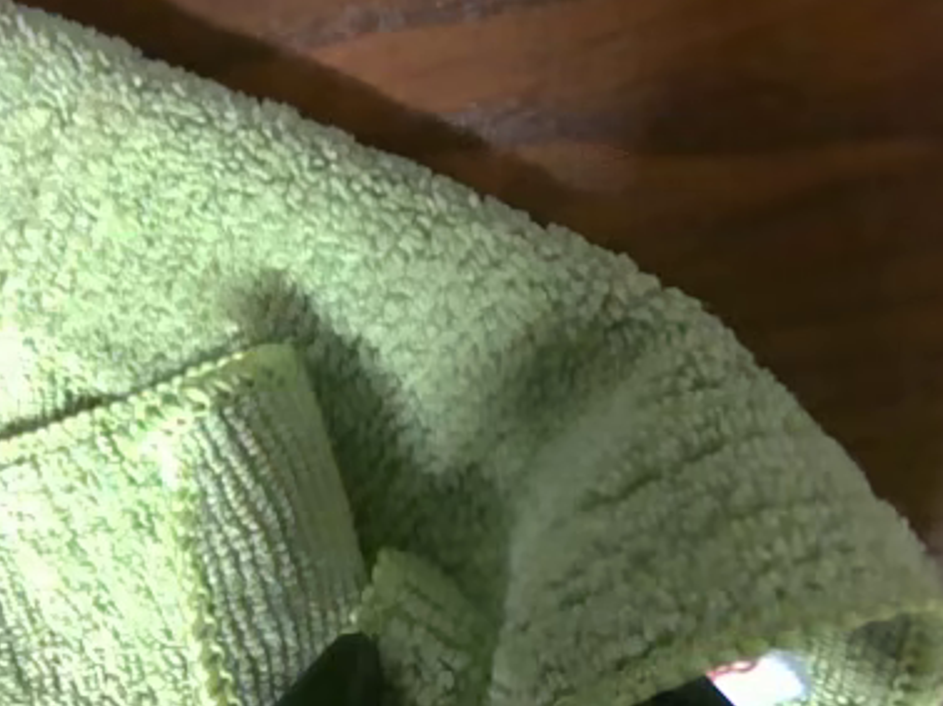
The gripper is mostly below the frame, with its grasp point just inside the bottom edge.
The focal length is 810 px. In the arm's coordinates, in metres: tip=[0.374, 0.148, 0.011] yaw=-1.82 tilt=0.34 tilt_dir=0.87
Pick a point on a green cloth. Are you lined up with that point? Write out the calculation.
Green cloth: pixel (293, 402)
Where the gripper would land: (487, 695)
Error right in the picture: about -0.028 m
Error up in the picture: about 0.031 m
Picture right, in the arm's axes = (cos(yaw), sin(yaw)) = (cos(-1.82), sin(-1.82)) = (-0.247, -0.969)
Picture up, in the arm's axes = (-sin(yaw), cos(yaw)) = (0.969, -0.247)
Move = error right * picture right + error up * picture up = -0.028 * (-0.247, -0.969) + 0.031 * (0.969, -0.247) = (0.037, 0.019) m
Goal = tip + move = (0.374, 0.148) + (0.037, 0.019) = (0.411, 0.167) m
Distance to move = sqrt(0.037^2 + 0.019^2) = 0.042 m
Lined up (within 0.02 m)? 0.042 >= 0.02, so no
